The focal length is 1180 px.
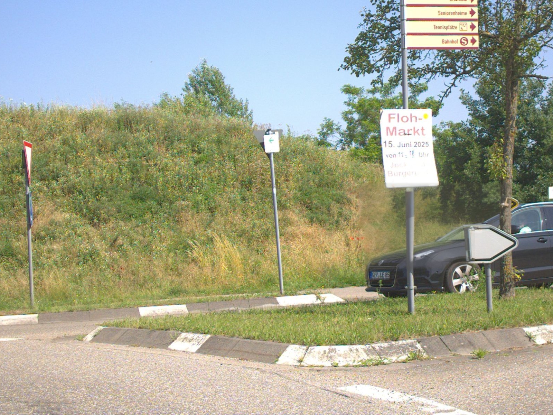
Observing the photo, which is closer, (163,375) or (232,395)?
(232,395)

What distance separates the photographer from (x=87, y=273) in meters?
25.0

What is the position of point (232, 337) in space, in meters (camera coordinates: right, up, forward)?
(-0.43, -1.27, 11.64)

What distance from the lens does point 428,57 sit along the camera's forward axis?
14.3 m

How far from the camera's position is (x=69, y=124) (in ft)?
99.7

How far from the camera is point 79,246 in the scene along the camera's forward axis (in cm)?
2574

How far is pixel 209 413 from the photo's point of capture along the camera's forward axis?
8092mm

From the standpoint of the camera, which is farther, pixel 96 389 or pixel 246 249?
pixel 246 249

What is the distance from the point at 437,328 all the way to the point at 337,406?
10.1 ft

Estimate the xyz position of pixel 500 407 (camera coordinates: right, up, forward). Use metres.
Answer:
(1.55, -1.37, 8.14)

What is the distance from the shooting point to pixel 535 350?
443 inches

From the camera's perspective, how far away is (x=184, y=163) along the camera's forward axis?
29390 mm

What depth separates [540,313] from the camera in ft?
40.2

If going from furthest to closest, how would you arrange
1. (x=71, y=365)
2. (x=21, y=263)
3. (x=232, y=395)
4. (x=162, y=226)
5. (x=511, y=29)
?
(x=162, y=226) > (x=21, y=263) > (x=511, y=29) > (x=71, y=365) > (x=232, y=395)

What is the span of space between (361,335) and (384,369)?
0.73 meters

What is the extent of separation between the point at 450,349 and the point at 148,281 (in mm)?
15061

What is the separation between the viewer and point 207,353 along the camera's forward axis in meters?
11.5

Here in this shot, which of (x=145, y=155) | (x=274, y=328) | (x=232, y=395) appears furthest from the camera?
(x=145, y=155)

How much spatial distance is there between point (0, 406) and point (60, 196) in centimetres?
1953

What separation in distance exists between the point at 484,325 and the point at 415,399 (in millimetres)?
3589

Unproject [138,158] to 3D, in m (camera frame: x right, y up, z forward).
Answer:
(-3.41, 1.21, 29.38)

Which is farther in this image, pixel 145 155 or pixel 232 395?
pixel 145 155

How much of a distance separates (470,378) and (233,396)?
195 cm
